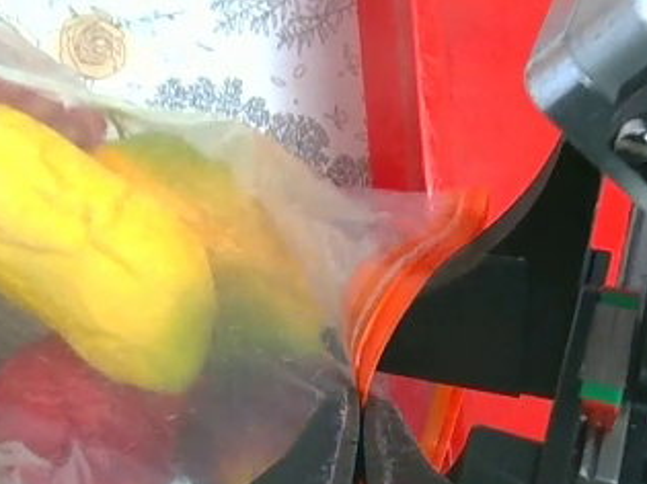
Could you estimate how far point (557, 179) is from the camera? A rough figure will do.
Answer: 19 centimeters
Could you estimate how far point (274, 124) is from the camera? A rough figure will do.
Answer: 38 centimeters
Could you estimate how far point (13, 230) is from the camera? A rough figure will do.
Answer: 23 centimeters
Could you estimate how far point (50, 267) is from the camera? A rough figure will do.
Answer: 23 centimeters
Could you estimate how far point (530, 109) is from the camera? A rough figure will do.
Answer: 44 centimeters
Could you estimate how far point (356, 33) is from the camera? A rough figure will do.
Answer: 40 centimeters
